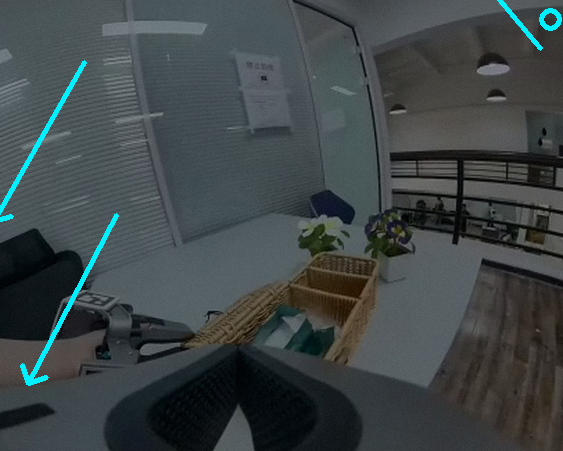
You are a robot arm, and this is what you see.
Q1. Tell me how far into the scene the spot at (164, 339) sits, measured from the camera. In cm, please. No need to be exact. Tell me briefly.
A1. That's 23 centimeters.

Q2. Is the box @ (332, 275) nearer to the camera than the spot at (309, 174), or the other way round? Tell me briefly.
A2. The box @ (332, 275) is closest.

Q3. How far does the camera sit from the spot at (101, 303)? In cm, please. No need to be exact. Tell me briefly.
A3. I'd estimate 20 centimeters.

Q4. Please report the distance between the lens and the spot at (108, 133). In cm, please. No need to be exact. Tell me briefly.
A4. I'd say 68 centimeters.

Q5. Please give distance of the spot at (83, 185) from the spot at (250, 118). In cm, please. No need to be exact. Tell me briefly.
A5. About 90 centimeters, straight-line.

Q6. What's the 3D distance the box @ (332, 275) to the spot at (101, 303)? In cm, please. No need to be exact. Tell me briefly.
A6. I get 37 centimeters.

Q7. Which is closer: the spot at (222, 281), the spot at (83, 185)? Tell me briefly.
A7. The spot at (222, 281) is closer.

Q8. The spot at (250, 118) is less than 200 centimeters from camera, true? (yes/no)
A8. Yes

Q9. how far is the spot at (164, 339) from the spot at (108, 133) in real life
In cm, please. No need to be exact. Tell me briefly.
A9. Roughly 92 centimeters in a straight line.

